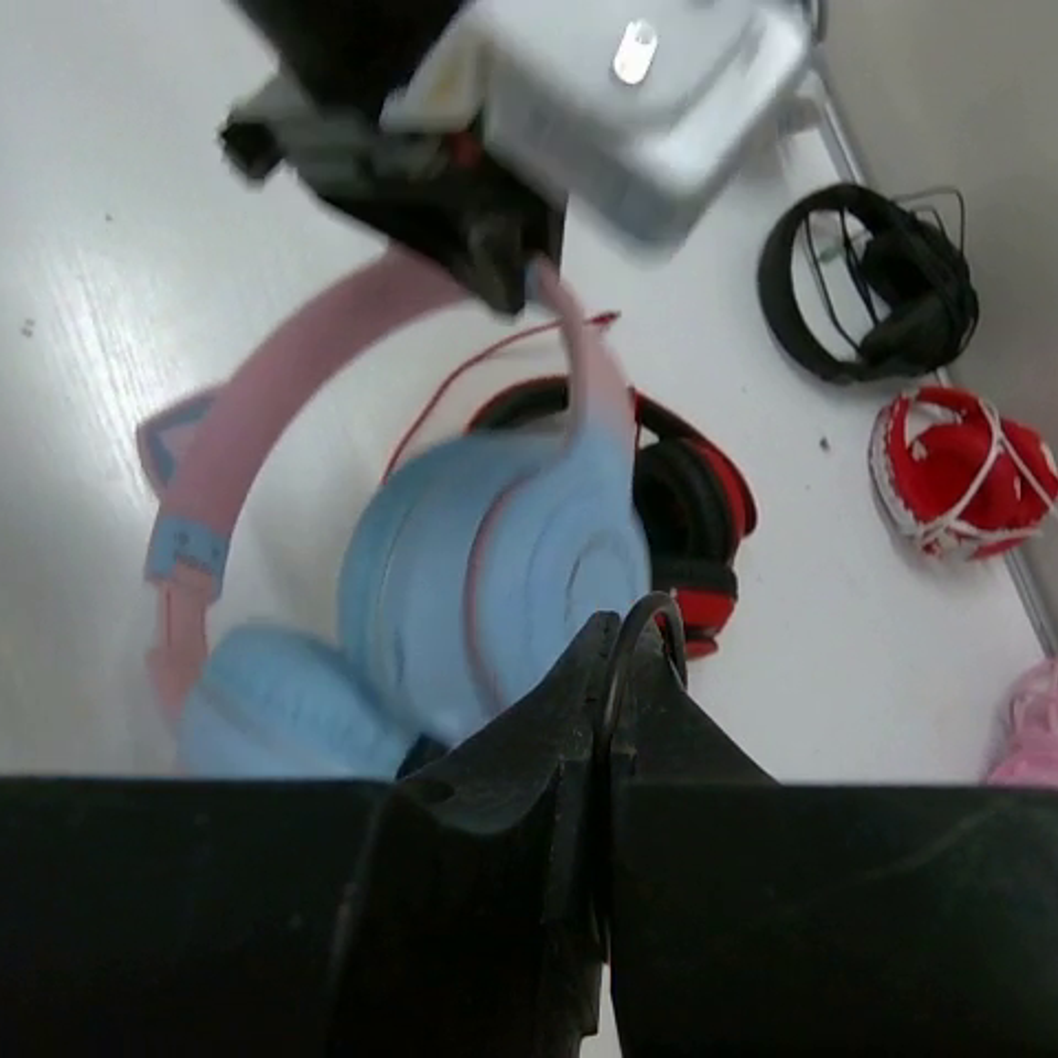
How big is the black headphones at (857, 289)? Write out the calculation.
True size: about 17.2 cm
Endpoints: (768, 241), (961, 347)
Apparent size = sqrt((961 - 768)^2 + (347 - 241)^2) = 220 px
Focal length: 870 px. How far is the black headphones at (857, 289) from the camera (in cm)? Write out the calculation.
Distance = focal length * true size / apparent size = 870 * 17.2 / 220 = 68.0 cm
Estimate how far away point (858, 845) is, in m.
0.032
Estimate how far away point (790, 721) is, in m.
0.578
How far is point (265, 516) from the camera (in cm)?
44.7
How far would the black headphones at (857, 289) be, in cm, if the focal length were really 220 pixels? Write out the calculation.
Distance = focal length * true size / apparent size = 220 * 17.2 / 220 = 17.2 cm
